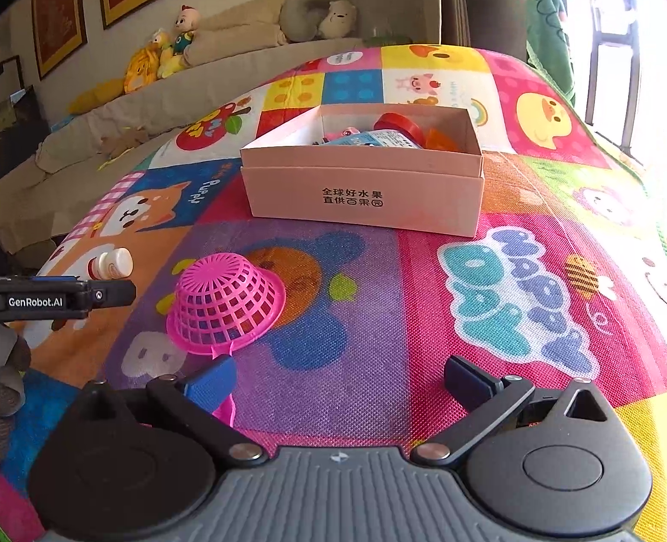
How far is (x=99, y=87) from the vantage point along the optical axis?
1177 mm

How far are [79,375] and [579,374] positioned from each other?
0.32 m

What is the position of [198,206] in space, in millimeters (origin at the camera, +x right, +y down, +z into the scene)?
(-156, -75, 339)

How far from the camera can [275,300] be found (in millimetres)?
191

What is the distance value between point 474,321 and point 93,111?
2031 mm

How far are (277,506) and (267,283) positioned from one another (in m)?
0.16

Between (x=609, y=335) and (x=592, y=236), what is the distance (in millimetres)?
137

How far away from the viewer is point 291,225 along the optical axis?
27.5cm

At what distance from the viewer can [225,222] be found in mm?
296

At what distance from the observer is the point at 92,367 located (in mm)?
168

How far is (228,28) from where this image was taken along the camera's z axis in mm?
1024

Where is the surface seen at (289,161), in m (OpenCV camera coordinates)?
(-0.035, -0.089, 0.245)

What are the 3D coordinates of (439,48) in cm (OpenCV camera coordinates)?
(20.5, -44.2, 49.1)

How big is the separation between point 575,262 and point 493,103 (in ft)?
1.21

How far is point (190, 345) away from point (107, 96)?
188.1 cm

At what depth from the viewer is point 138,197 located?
39.7 centimetres

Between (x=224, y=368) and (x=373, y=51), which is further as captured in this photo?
(x=373, y=51)

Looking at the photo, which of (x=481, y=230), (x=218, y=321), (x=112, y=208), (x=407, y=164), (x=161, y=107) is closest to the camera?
(x=218, y=321)

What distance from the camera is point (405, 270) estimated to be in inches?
8.43

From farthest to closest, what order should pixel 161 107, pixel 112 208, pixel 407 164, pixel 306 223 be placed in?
pixel 161 107, pixel 112 208, pixel 306 223, pixel 407 164

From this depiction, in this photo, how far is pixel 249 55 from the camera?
1037 millimetres

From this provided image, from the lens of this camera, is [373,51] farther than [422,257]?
Yes

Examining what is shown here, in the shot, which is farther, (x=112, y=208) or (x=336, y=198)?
(x=112, y=208)
